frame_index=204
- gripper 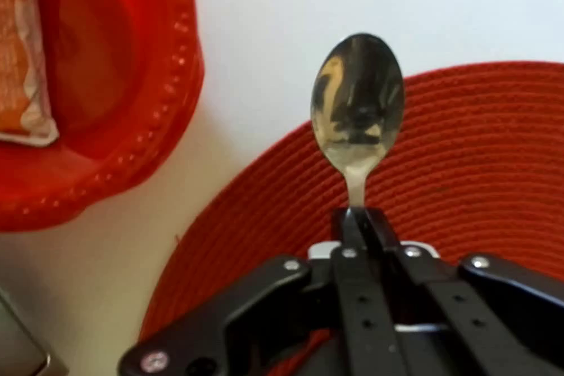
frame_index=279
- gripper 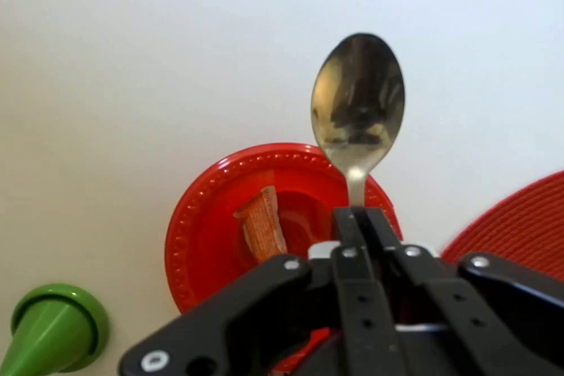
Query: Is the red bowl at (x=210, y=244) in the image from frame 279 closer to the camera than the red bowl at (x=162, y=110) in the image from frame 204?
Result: no
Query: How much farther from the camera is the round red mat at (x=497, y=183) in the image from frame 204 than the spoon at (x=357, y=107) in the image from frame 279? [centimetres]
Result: 3.2 centimeters
